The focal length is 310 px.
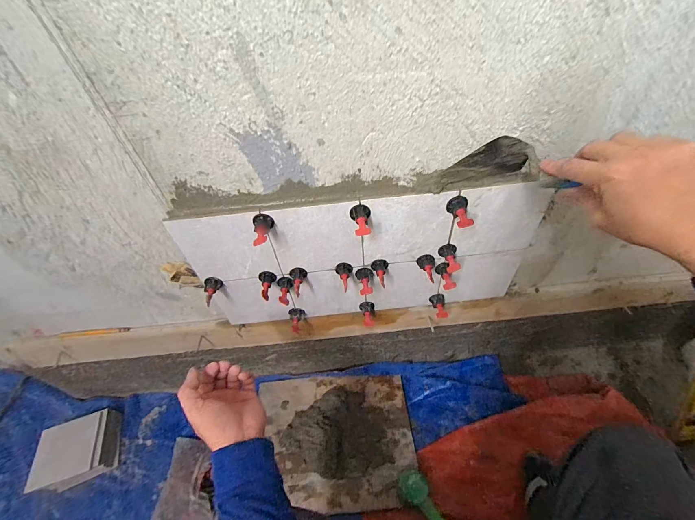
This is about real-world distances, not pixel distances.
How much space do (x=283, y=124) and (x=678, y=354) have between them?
1267 mm

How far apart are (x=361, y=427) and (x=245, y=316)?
463 millimetres

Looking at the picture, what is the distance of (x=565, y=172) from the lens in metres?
0.325

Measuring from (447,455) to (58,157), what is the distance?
101.6 centimetres

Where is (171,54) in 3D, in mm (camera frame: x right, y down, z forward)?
(-186, -217, 328)

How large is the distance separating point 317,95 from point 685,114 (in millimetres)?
496

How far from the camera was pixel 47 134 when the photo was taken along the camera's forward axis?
1.256ft

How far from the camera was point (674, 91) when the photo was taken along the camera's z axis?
1.308 feet

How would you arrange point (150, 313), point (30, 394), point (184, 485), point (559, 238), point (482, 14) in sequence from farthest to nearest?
point (30, 394)
point (184, 485)
point (150, 313)
point (559, 238)
point (482, 14)

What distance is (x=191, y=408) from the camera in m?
0.393

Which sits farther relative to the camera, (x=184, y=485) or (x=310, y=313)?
(x=184, y=485)

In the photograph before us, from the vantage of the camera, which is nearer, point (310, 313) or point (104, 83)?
point (104, 83)

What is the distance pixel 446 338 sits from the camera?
2.878 ft

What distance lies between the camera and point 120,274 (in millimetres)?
582

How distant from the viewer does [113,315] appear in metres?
0.686

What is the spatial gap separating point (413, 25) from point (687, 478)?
639mm

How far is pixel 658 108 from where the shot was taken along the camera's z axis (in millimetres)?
414

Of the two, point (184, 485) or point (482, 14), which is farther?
point (184, 485)

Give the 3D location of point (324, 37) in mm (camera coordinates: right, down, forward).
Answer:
(-24, -235, 328)

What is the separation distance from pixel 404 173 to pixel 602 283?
1.842 ft

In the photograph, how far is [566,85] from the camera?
0.383 metres

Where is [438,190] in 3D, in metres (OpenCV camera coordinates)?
(0.135, -0.103, 0.461)

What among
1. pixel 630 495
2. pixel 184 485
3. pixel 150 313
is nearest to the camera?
pixel 630 495
